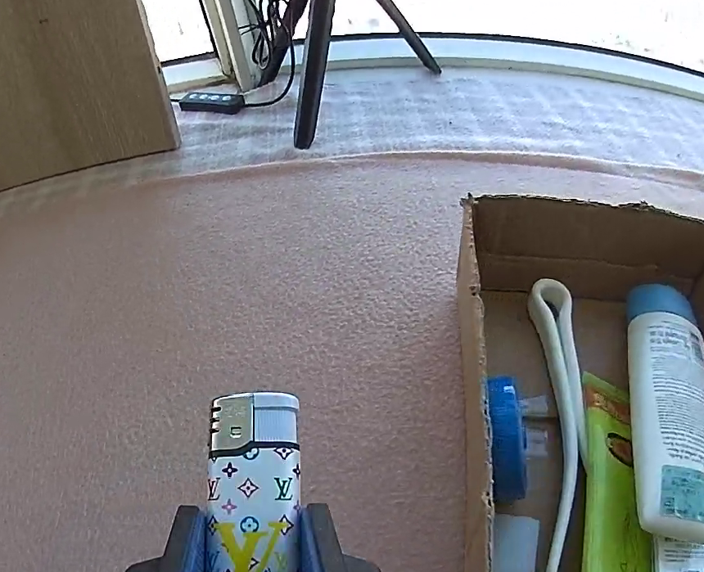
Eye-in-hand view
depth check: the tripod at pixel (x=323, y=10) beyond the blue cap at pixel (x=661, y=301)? yep
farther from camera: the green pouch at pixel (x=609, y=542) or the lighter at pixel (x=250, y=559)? green pouch
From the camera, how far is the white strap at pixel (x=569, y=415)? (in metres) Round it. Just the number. 0.21
